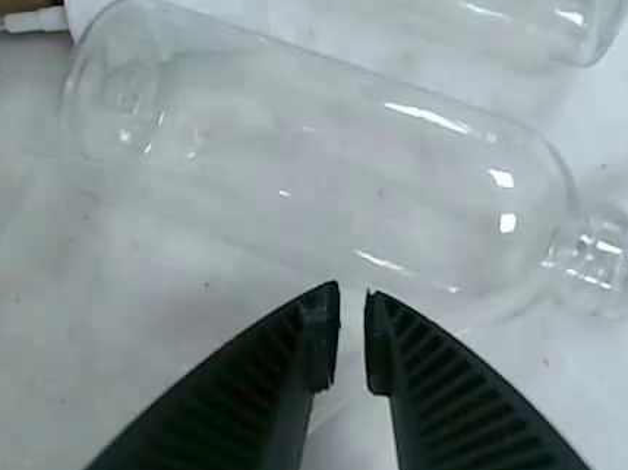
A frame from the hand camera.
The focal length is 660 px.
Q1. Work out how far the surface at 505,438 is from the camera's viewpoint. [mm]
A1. 92 millimeters

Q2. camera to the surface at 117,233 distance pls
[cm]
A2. 16.1 centimeters

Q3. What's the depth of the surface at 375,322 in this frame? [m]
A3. 0.124 meters

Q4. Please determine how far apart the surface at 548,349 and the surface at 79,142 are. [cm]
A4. 12.1 centimeters

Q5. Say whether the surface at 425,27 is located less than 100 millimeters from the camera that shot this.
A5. Nope

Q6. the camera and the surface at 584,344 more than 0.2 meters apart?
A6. Nope

